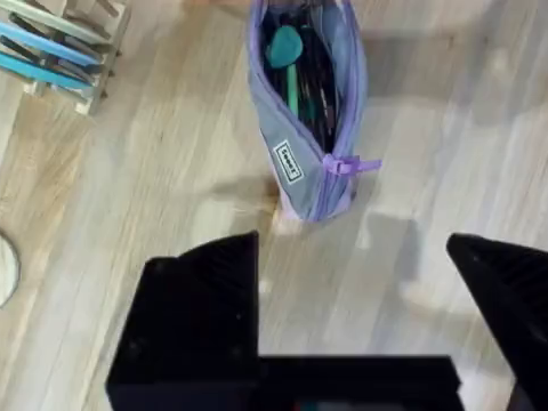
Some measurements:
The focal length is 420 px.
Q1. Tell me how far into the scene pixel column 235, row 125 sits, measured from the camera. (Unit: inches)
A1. roughly 18 in

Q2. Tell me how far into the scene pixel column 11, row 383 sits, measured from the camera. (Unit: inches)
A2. roughly 18 in

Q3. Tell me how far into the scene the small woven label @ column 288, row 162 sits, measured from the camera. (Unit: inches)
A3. roughly 16 in

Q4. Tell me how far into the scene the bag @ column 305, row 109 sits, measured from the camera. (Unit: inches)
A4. roughly 17 in

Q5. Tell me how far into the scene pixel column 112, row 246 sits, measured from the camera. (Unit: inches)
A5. roughly 18 in

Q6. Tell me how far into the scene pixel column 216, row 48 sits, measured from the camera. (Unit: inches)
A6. roughly 18 in

